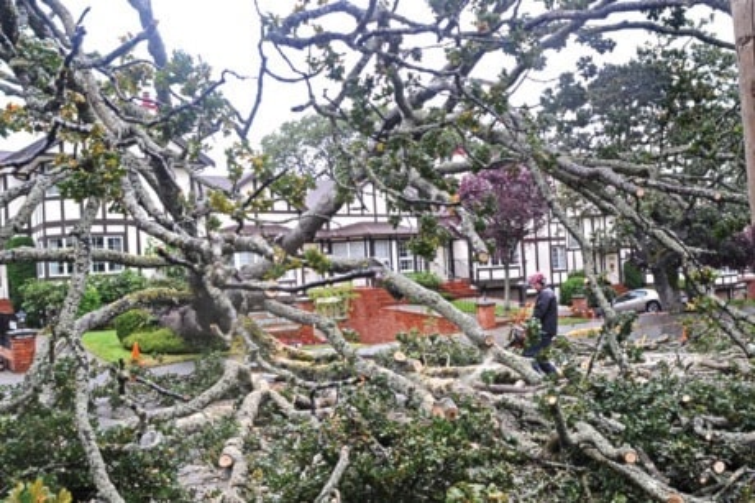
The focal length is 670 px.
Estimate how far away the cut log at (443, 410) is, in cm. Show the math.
Edge pixels: (431, 409), (459, 409)
Physical span ≈ 17.4 cm
Span in pixels = 459 - 431 = 28 px
Depth = focal length × physical span / span in pixels = 670 × 17.4 / 28 = 416.4 cm
